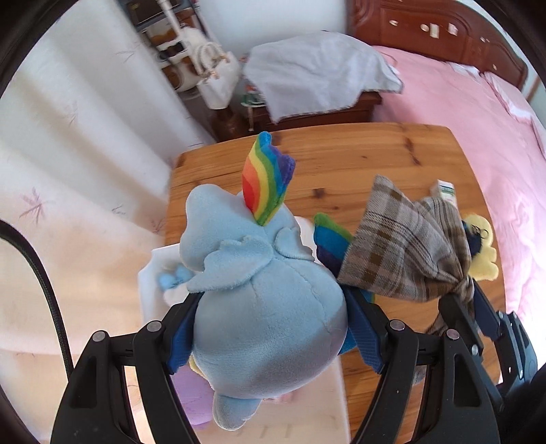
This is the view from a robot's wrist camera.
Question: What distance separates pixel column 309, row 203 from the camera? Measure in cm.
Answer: 30.9 cm, roughly.

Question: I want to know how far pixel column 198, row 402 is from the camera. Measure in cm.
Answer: Roughly 22.2 cm.

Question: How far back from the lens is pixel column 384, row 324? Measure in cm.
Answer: It's roughly 7.1 cm from the lens.

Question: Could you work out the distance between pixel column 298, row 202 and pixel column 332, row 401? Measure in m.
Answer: About 0.296 m.

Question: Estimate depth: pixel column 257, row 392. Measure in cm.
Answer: It's 7.2 cm away.

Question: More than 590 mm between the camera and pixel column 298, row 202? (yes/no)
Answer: no

